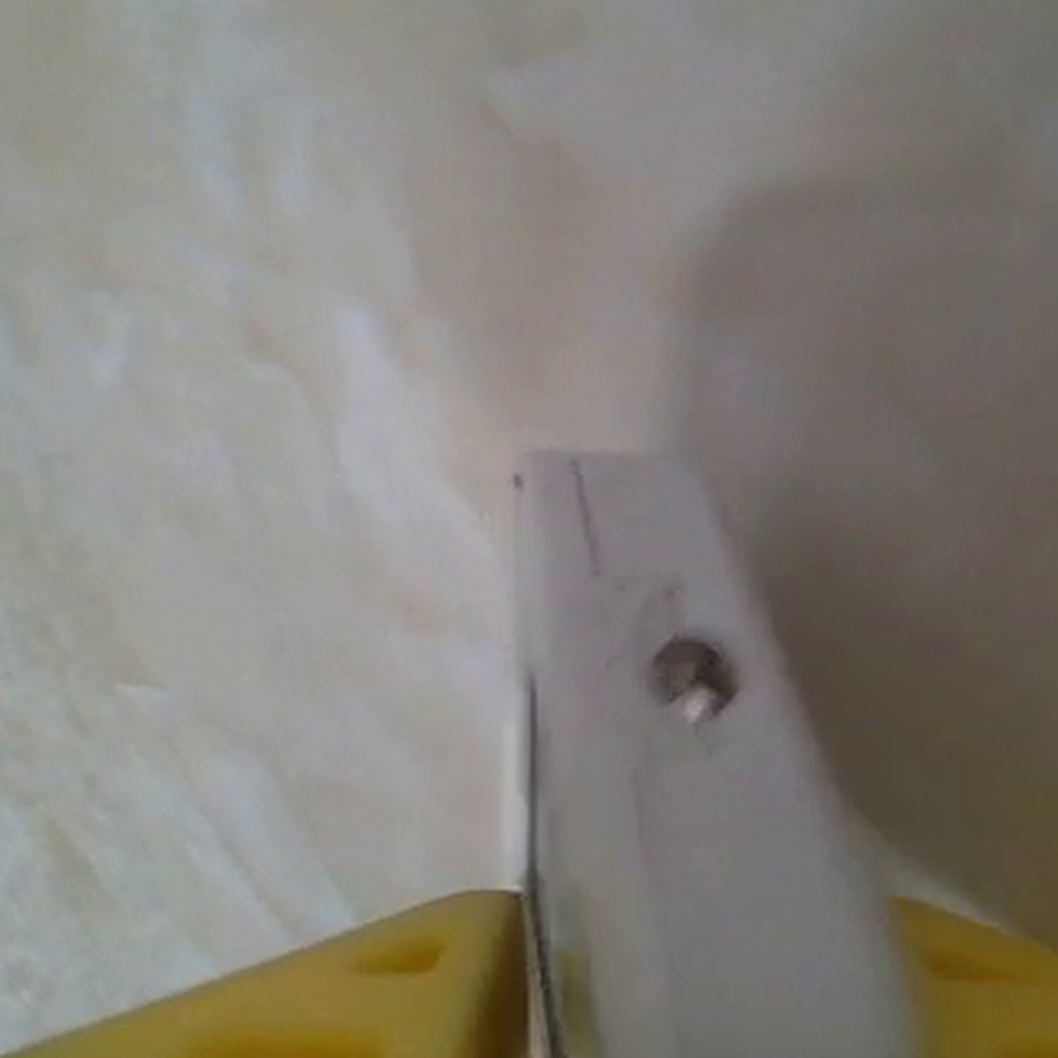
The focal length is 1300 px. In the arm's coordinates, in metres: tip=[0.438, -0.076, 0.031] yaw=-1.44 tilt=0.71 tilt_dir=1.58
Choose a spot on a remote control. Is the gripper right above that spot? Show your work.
Remote control: pixel (667, 736)
Spot straight below the gripper: (833, 837)
Error right in the image ≈ 0.009 m, after correcting for the viewing angle (in raw pixels, the point is left of the landing spot)
Error up in the image ≈ 0.028 m
Image right, in the arm's axes = (cos(yaw), sin(yaw)) = (cos(-1.44), sin(-1.44)) = (0.130, -0.991)
Image up, in the arm's axes = (-sin(yaw), cos(yaw)) = (0.991, 0.130)
Move = error right * image right + error up * image up = 0.009 * (0.130, -0.991) + 0.028 * (0.991, 0.130) = (0.029, -0.005) m
Goal = tip + move = (0.438, -0.076) + (0.029, -0.005) = (0.467, -0.081) m
Distance to move = sqrt(0.029^2 + (-0.005)^2) = 0.029 m
Lined up (within 0.02 m)? 0.029 >= 0.02, so no
